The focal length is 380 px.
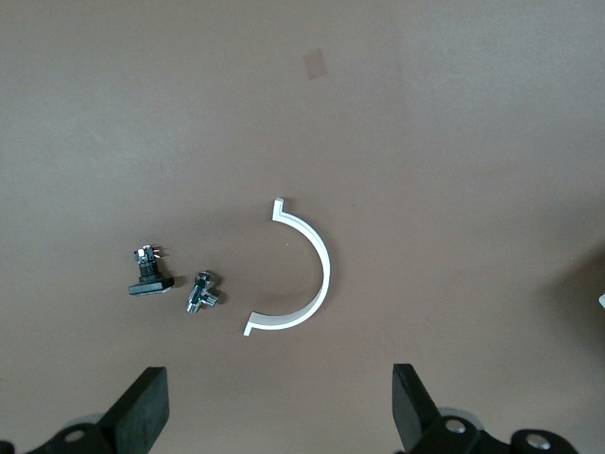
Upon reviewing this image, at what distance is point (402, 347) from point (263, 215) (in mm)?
263

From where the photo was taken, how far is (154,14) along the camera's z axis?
454mm

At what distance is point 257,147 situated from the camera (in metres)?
0.479

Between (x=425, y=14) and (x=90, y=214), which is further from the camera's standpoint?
(x=90, y=214)

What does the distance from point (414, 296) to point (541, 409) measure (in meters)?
0.248

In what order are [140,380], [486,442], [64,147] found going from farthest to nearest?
1. [64,147]
2. [140,380]
3. [486,442]

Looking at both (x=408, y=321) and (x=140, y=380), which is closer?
(x=140, y=380)

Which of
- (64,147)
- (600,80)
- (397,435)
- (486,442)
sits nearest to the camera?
(486,442)

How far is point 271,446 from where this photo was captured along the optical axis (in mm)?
589

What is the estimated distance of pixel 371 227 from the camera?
1.603 ft

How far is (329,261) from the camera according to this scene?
50.5 centimetres

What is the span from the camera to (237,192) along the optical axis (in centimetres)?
49.6

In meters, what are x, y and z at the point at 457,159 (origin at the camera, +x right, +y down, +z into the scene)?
(0.187, -0.082, 0.457)

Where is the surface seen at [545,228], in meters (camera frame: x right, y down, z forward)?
(0.300, 0.002, 0.465)

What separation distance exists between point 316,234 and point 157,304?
25.6 cm

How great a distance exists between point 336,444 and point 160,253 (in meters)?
0.389

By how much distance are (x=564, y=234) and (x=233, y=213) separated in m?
0.417

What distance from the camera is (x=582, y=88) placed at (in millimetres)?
424

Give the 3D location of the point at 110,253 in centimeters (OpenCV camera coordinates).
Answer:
(-26.9, 3.7, 53.7)

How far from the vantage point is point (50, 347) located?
0.587 meters

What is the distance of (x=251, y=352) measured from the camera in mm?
551

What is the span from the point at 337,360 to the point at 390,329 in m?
0.089

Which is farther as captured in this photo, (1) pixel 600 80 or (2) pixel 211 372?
(2) pixel 211 372
